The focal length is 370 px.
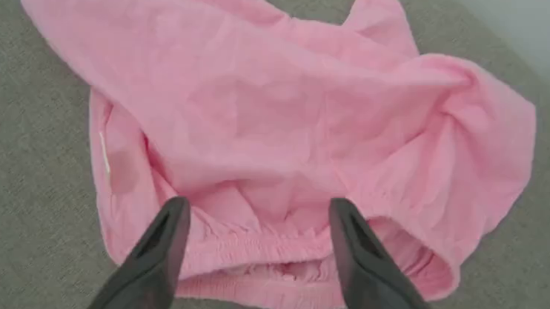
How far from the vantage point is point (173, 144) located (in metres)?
0.219

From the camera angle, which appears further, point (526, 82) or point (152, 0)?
point (526, 82)

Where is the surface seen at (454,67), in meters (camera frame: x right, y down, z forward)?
(0.117, -0.057, 0.245)

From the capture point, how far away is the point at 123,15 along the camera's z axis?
0.786ft

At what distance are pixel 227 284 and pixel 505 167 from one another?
19.6 cm

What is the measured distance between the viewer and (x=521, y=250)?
0.860 feet

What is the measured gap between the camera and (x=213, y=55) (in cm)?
23.7

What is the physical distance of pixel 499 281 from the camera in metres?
0.254

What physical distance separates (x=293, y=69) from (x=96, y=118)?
13.0 centimetres

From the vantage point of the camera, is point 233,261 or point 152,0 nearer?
point 233,261

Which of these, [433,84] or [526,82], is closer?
[433,84]

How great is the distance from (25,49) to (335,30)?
220 mm

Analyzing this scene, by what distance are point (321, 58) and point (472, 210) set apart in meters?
0.141

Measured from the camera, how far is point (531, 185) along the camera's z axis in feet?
0.917

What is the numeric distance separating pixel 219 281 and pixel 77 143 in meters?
0.130

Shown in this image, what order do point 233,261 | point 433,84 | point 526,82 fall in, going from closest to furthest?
point 233,261
point 433,84
point 526,82

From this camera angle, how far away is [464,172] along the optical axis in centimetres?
24.6

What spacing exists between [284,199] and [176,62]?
11.3 centimetres

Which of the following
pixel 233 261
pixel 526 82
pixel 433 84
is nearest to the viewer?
pixel 233 261

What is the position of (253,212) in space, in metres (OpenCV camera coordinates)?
(-0.014, 0.036, 0.228)

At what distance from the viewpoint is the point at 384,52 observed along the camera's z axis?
266 mm

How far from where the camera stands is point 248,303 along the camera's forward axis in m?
0.222

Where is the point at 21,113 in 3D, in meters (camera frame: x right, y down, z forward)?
(-0.172, -0.028, 0.240)
